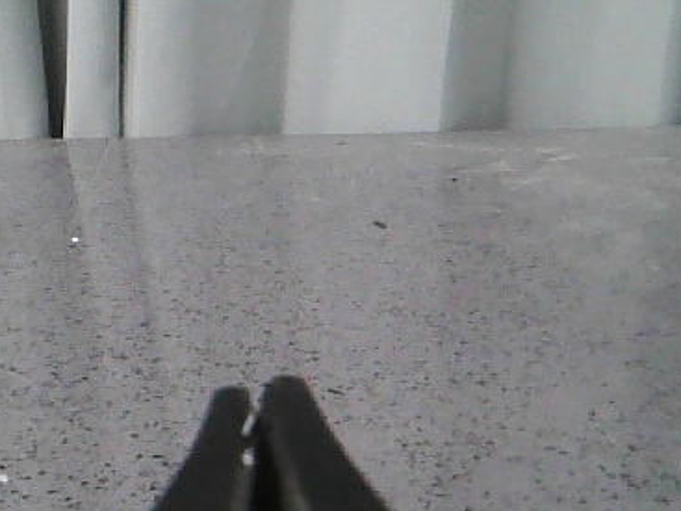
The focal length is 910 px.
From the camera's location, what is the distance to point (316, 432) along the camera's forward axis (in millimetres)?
99

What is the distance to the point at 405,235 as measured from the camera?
48.7 cm

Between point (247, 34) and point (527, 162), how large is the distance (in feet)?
0.709

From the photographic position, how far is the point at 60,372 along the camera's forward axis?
340 millimetres

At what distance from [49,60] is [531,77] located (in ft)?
1.166

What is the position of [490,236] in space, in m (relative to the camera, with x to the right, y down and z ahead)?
(0.078, -0.010, 0.487)

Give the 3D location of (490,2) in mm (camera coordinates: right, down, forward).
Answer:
(107, -181, 661)

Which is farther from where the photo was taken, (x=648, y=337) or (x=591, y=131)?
(x=591, y=131)

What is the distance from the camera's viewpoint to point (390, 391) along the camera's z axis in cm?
33.8

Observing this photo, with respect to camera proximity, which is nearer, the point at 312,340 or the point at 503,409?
the point at 503,409

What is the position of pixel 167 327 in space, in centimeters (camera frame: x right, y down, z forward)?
(-7.2, 3.0, 37.8)

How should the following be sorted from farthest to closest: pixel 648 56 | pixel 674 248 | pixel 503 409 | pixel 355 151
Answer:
pixel 648 56 > pixel 355 151 > pixel 674 248 > pixel 503 409

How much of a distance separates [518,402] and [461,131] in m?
0.386

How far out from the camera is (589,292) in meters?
0.425

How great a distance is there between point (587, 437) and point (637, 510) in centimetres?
3.7

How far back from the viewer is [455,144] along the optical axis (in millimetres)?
659

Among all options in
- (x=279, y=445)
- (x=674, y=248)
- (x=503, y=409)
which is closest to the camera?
(x=279, y=445)

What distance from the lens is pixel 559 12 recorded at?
670 mm

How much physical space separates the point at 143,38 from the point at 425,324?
0.342 metres

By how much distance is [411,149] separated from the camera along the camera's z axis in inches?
25.24

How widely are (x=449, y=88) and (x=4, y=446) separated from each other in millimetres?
460

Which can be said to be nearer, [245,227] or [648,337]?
[648,337]

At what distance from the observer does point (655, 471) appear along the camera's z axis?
0.987 feet
